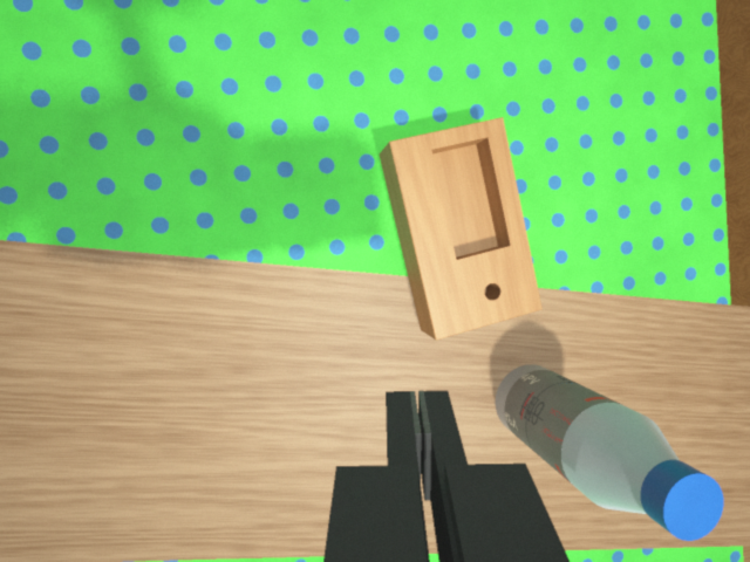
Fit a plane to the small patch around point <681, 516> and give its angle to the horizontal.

0°

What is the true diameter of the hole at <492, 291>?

1.1cm

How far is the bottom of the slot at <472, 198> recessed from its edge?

1.8cm

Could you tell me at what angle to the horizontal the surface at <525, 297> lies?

0°

